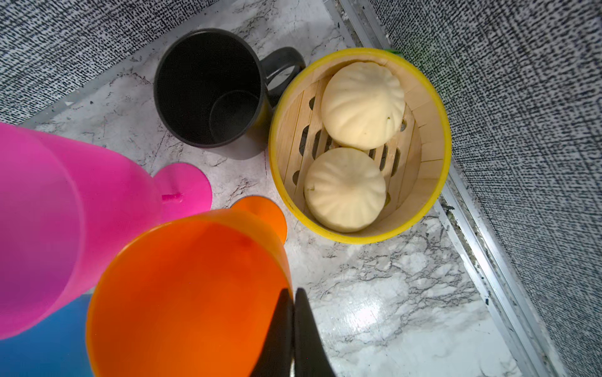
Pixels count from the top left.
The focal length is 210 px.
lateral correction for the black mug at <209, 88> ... 87 mm left
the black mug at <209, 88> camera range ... 212 mm
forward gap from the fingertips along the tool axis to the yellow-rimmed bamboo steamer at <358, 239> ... 84 mm
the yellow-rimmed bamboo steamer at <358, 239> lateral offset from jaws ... 56 mm right
